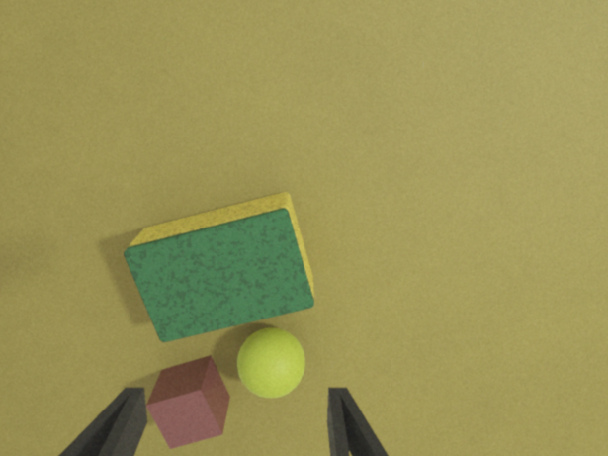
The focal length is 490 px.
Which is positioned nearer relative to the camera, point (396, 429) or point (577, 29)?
point (577, 29)

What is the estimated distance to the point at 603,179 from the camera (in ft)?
0.902

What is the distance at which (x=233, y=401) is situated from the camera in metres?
0.324

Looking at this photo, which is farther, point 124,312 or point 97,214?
point 124,312

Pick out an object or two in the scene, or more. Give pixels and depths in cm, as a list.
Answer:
- cube (189, 403): 28.3 cm
- sponge (222, 268): 25.2 cm
- ball (271, 362): 27.1 cm

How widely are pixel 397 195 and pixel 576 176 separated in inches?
3.92

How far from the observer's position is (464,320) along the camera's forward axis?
1.000 feet

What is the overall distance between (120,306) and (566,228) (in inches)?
10.56

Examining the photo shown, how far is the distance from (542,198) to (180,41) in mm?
213

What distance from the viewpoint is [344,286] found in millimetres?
296

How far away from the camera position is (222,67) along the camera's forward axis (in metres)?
0.253

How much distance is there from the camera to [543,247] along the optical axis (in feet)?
0.947

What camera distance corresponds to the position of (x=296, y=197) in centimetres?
27.7

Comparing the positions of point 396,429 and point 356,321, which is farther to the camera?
point 396,429

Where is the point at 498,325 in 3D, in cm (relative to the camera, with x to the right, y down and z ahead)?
(12.1, 6.1, 30.6)

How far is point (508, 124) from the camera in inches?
10.40

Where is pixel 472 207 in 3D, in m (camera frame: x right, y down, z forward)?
(0.095, -0.012, 0.280)

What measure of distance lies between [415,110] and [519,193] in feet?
0.253
